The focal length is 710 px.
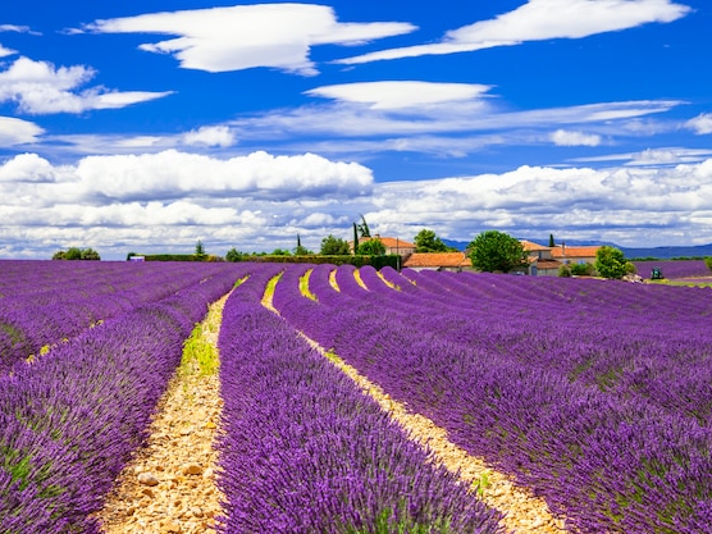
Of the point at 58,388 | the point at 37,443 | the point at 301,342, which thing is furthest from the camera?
the point at 301,342

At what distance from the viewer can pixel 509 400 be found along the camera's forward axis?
5.13 metres

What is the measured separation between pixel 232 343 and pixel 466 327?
3531mm

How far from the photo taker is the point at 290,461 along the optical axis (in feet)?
9.84

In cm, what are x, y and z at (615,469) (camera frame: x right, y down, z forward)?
(135, 106, 373)

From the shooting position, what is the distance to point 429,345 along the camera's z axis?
7.39m

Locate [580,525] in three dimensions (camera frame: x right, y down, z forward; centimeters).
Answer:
(120, 138, 382)

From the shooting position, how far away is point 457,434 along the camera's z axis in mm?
5586

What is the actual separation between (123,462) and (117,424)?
284 mm

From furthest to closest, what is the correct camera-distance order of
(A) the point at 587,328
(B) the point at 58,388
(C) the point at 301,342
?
(A) the point at 587,328 → (C) the point at 301,342 → (B) the point at 58,388

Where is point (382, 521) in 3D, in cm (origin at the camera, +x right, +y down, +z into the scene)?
(9, 83, 232)

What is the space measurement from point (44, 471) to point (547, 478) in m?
2.82

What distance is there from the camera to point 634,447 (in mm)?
3721

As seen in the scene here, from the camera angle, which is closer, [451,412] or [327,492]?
[327,492]

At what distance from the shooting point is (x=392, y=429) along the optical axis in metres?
3.60

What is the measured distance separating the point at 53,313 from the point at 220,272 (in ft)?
73.6

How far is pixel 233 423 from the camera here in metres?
4.50

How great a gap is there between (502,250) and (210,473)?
59970 mm

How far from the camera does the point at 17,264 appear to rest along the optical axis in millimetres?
34172

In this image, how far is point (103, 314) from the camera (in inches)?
513

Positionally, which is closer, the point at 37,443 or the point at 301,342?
the point at 37,443

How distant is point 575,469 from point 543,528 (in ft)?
1.22

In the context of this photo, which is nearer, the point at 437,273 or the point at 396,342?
the point at 396,342
